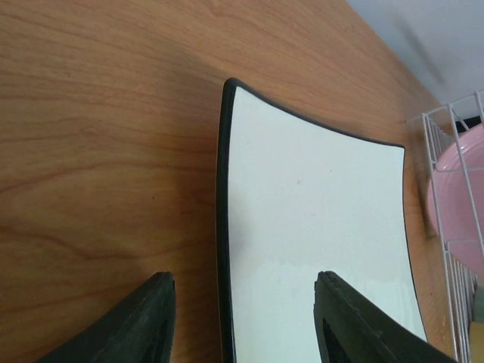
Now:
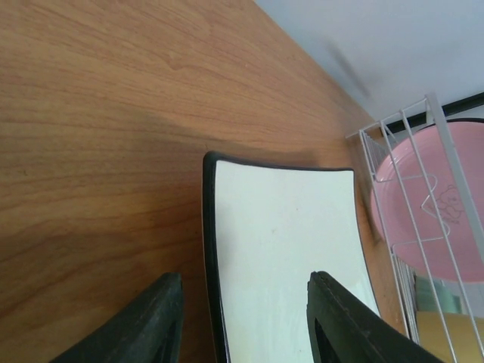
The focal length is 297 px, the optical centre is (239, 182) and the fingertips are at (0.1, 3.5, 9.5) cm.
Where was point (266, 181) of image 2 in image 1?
[296, 132]
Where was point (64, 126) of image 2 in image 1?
[106, 45]
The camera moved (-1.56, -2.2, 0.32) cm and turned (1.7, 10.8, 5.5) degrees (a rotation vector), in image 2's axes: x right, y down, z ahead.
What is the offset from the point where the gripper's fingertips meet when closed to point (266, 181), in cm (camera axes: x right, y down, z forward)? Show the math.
Same point in image 1: (296, 132)
Lens distortion: small
With the camera's turn undone = (296, 132) rotated by (-1.7, -10.8, -5.5) degrees = (235, 139)
Shift in y = 139 - 181 = -42 px
Pixels from centre = 139 - 182 = -43 px
Depth = (focal length × move down - pixels from centre × move ahead) / shift = (297 × (-2.2) - (-43) × 0.32) / (-42) = (-653.4 - (-13.76)) / (-42) = -639.64 / (-42) = 15.2 cm
Right of the camera = (x - centre x) × depth / focal length = (266 - 239) × 15.2 / 297 = 1.4 cm
Down from the camera = (y - centre y) × depth / focal length = (181 - 182) × 15.2 / 297 = -0.1 cm
From the fingertips = (right, down, depth) - fingertips = (1.4, -0.1, 15.2) - (0.1, 3.5, 9.5) = (1.3, -3.6, 5.7) cm
Would closing now pinch that exact spot? no
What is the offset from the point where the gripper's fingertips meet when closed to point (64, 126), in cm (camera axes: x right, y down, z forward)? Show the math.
Same point in image 1: (106, 45)
Lens distortion: small
With the camera's turn undone = (106, 45) rotated by (-1.7, -10.8, -5.5) degrees = (20, 58)
Shift in y = 58 - 126 = -68 px
Pixels from centre = 58 - 182 = -124 px
Depth = (focal length × move down - pixels from centre × move ahead) / shift = (297 × (-2.2) - (-124) × 0.32) / (-68) = (-653.4 - (-39.68)) / (-68) = -613.72 / (-68) = 9.0 cm
Right of the camera = (x - centre x) × depth / focal length = (64 - 239) × 9.0 / 297 = -5.3 cm
Down from the camera = (y - centre y) × depth / focal length = (126 - 182) × 9.0 / 297 = -1.7 cm
From the fingertips = (right, down, depth) - fingertips = (-5.3, -1.7, 9.0) - (0.1, 3.5, 9.5) = (-5.4, -5.2, -0.5) cm
Would closing now pinch that exact spot? no
